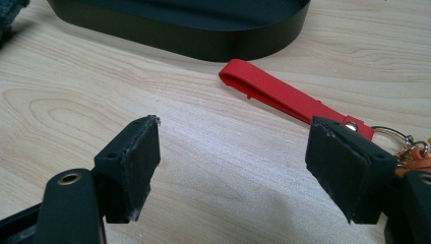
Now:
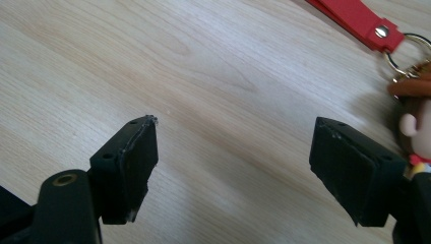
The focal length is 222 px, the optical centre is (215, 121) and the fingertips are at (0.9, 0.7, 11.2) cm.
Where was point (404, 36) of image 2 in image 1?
[373, 129]
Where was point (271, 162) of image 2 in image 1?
out of view
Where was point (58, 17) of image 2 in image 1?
[31, 140]
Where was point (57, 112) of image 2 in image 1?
out of view
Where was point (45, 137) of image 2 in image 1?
out of view
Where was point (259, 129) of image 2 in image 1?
out of view
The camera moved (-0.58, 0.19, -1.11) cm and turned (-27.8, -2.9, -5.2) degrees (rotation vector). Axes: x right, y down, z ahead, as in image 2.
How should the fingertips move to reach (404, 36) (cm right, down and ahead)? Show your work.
In image 1: (373, 129)
Lens distortion: small
Without the rotation = (373, 129) rotated by (27.8, 2.9, 5.2) degrees = (410, 30)
Shift in x = 410 − 404 = 6 px, too small to triangulate
Estimated depth ≈ 12.9 cm
Right of the camera = (x − centre x) × depth / focal length = (404 − 215) × 12.9 / 222 = 11.0 cm
Down from the camera = (y − centre y) × depth / focal length = (36 − 121) × 12.9 / 222 = -4.9 cm
Offset = (right, down, depth) − fingertips = (11.0, -4.9, 12.9) − (0.9, 0.7, 11.2) = (10.1, -5.6, 1.7) cm
Between the fingers? no
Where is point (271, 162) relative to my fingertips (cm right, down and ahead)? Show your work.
In image 1: out of view, so can't triangulate
Estimated depth ≈ 13.1 cm
Right of the camera = (x − centre x) × depth / focal length = (271 − 215) × 13.1 / 222 = 3.3 cm
Down from the camera = (y − centre y) × depth / focal length = (162 − 121) × 13.1 / 222 = 2.4 cm
Offset = (right, down, depth) − fingertips = (3.3, 2.4, 13.1) − (0.9, 0.7, 11.2) = (2.4, 1.7, 1.9) cm
Between the fingers? no
